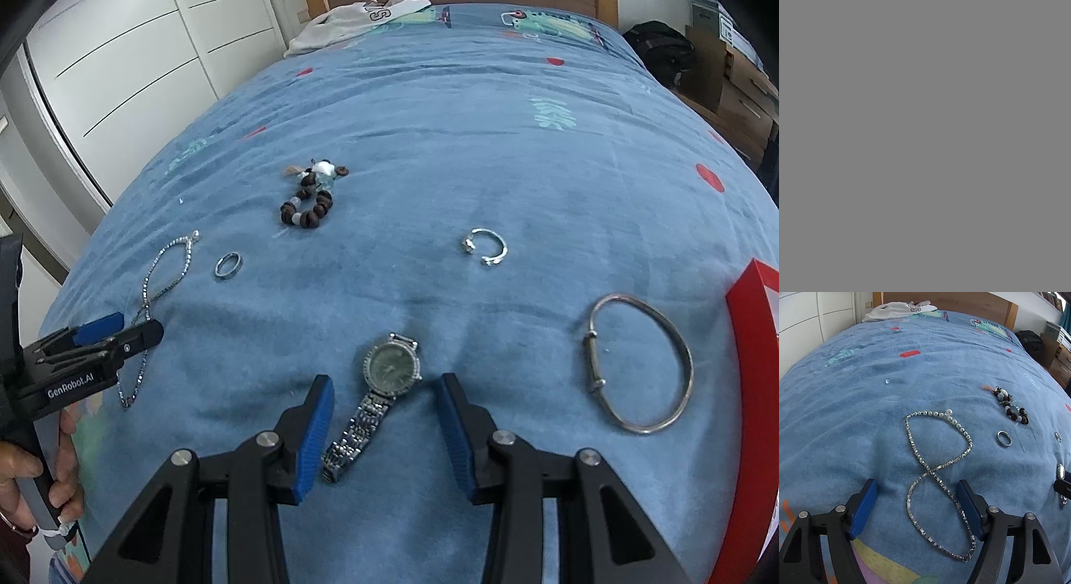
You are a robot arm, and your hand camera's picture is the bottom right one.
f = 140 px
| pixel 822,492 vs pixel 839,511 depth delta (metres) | 0.028 |
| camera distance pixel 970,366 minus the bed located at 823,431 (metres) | 0.116 |
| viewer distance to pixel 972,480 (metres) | 0.113 |
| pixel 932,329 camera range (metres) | 0.461 |
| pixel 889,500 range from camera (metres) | 0.098 |
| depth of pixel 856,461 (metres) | 0.112 |
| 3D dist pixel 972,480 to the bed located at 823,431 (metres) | 0.162 |
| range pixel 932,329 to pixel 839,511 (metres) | 0.652 |
